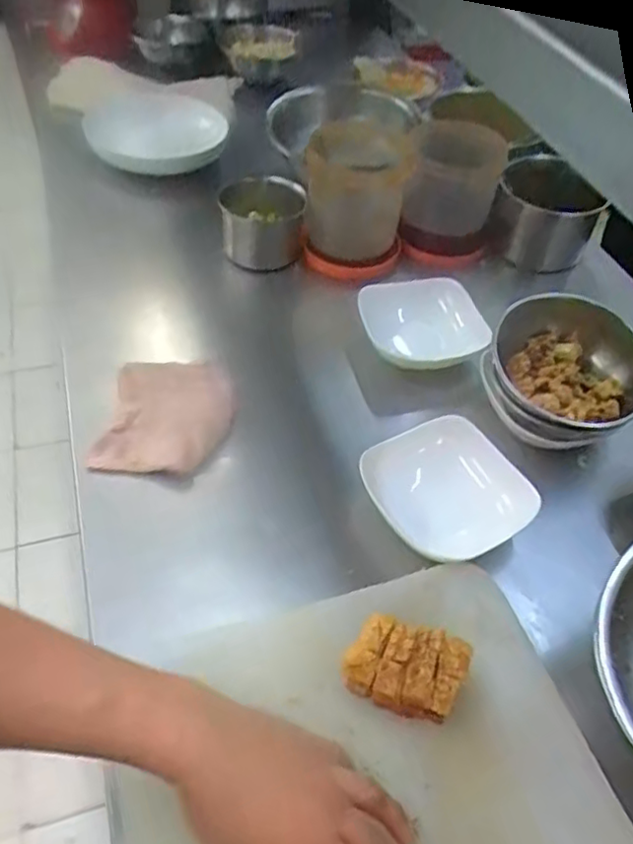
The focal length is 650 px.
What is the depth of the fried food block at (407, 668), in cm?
50.2
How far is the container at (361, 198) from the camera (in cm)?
91.2
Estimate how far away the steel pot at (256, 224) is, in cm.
90.6
